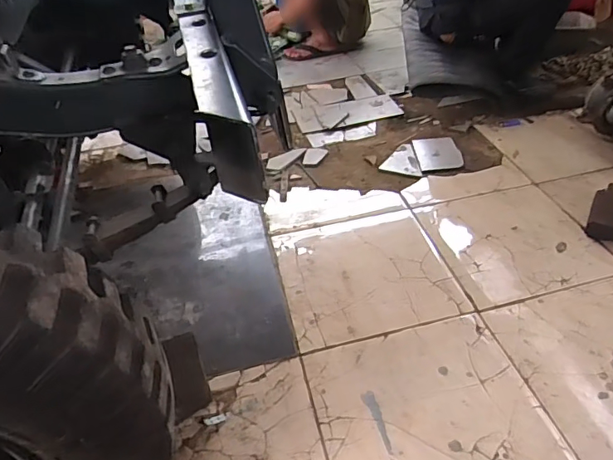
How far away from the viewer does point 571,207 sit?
131.7cm

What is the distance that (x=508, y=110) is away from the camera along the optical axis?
1.800 m

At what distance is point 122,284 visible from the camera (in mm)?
1270

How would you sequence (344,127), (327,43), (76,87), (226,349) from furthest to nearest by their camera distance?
(327,43) → (344,127) → (226,349) → (76,87)

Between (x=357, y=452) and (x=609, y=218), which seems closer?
(x=357, y=452)

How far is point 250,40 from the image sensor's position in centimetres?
77.8

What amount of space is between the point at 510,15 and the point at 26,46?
4.910 ft

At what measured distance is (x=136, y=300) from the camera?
1221 mm

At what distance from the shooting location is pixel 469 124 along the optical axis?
5.698ft

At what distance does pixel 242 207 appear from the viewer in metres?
1.475

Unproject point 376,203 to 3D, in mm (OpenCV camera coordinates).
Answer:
(205, -79, 1433)

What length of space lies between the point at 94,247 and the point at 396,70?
1.677 m

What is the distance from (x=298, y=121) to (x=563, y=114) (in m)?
0.970

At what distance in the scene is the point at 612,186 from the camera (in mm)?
1316

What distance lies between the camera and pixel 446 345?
102.7 cm

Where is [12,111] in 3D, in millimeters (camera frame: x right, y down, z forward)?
(-383, -155, 680)

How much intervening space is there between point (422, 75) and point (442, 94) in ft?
0.399

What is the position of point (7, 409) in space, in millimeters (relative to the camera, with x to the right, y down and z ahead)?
(-268, 161, 466)

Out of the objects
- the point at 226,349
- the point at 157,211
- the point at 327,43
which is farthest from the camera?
the point at 327,43

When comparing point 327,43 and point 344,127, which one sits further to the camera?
point 327,43

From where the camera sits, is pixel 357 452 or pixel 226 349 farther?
pixel 226 349

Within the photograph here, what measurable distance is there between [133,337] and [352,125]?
1.424m

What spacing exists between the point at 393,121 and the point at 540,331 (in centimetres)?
103.7
